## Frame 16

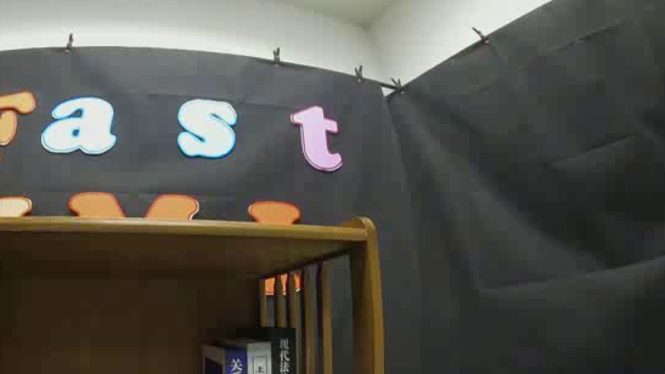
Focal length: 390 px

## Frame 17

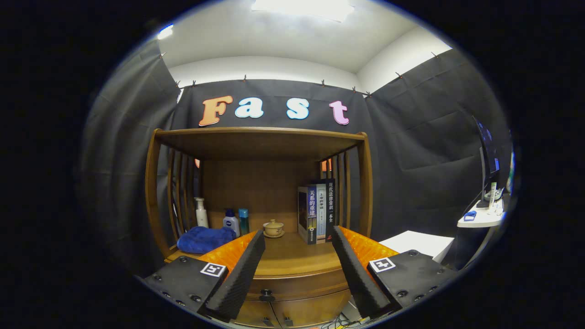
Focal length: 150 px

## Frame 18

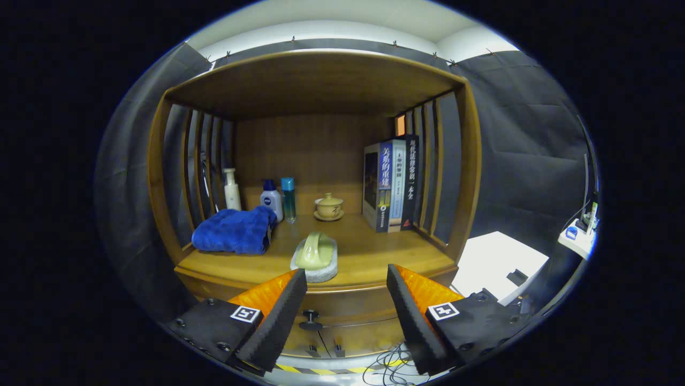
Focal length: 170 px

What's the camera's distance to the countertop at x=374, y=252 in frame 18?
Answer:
32.1 cm
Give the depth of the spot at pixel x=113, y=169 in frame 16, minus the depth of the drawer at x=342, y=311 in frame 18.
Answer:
77.2 cm
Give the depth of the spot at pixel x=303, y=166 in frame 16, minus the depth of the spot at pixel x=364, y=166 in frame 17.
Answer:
96.2 cm
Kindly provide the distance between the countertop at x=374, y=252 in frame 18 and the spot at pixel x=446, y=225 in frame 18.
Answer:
16.6 cm
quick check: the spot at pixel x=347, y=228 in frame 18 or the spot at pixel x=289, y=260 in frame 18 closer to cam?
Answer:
The spot at pixel x=289, y=260 in frame 18
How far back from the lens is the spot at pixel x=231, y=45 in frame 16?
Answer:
173.4 cm
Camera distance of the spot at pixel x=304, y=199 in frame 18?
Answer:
55.4 cm
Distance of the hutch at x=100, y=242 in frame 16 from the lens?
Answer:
33.3 cm
